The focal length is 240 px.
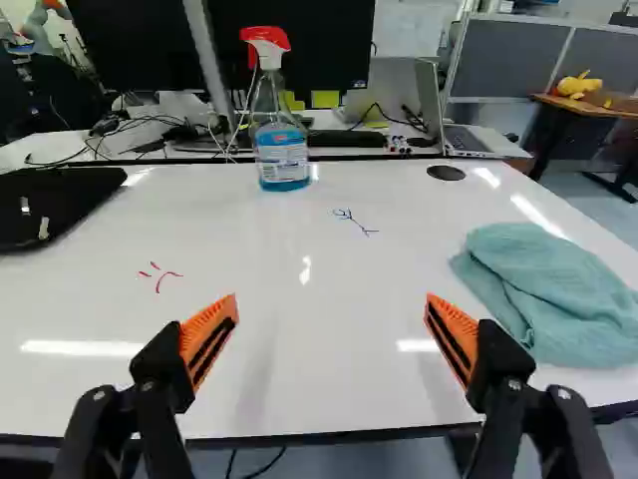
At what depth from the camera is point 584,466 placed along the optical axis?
2.89 inches

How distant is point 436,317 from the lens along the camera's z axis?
0.529 feet

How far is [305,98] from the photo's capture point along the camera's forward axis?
712 mm

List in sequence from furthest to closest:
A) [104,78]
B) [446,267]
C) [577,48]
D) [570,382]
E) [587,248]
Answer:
[577,48] > [104,78] > [587,248] > [446,267] > [570,382]

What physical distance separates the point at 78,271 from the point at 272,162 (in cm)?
34.0

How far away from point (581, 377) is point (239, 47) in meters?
0.853

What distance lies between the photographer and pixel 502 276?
0.965ft

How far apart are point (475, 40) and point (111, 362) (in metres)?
2.577

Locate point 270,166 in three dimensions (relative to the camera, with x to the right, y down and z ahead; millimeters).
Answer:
(-113, -164, 474)

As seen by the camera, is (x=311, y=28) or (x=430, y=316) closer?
(x=430, y=316)

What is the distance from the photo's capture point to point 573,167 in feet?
7.817

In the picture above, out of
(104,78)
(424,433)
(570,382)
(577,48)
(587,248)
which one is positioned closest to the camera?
(424,433)

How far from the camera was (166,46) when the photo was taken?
534 mm

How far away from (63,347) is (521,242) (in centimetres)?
53.5

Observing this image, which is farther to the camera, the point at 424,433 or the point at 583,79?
the point at 583,79

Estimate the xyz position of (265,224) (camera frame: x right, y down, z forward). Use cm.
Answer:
(-10.7, -4.2, 41.2)

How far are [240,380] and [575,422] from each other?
22.4 cm

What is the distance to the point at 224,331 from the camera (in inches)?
6.48

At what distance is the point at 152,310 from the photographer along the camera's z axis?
0.269 m

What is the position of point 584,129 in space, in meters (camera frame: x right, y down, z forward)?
(2.308, -1.068, 2.057)

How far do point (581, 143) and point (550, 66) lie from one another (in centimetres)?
83.6

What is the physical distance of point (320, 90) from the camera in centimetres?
69.3

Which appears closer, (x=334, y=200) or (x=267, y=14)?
(x=334, y=200)
